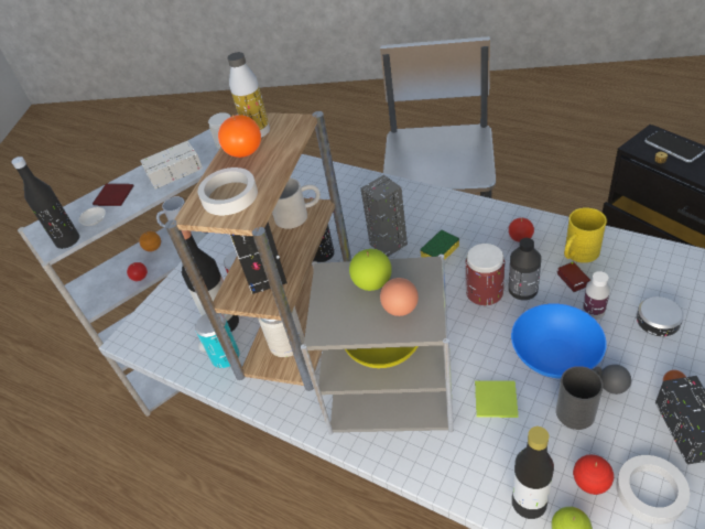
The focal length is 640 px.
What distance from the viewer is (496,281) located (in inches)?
54.02

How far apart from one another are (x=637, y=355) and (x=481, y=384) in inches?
12.51

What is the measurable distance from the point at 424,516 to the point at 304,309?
38.50 inches

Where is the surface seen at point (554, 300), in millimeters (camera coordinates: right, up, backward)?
(445, -79, -1413)

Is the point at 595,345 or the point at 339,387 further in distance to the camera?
the point at 595,345

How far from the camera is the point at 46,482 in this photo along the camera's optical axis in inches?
92.02

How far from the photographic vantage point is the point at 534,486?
3.302 feet

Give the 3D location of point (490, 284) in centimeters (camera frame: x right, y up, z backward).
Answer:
(29.6, -4.4, -137.4)

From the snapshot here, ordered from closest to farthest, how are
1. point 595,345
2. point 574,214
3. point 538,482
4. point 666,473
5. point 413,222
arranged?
point 538,482
point 666,473
point 595,345
point 574,214
point 413,222

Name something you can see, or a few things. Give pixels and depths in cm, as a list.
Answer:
- sponge (441, 245): 154.0 cm
- mug (294, 205): 131.4 cm
- bottle (596, 295): 131.2 cm
- box (384, 215): 148.4 cm

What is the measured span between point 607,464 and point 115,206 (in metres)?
1.606

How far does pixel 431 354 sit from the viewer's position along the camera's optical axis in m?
1.181

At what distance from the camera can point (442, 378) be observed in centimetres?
114.2

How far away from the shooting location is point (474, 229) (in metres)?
1.602

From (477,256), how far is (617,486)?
516mm

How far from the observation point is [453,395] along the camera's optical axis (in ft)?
4.209

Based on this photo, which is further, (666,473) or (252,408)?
(252,408)

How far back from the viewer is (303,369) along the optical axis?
50.47 inches
